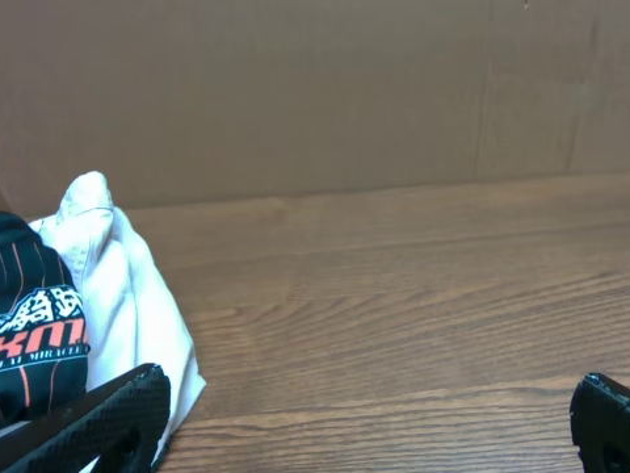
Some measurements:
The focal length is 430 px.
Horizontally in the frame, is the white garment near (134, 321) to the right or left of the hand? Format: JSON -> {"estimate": "left"}
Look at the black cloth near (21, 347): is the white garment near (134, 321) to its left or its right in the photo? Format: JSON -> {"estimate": "right"}
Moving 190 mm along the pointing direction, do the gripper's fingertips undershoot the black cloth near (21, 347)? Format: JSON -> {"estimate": false}
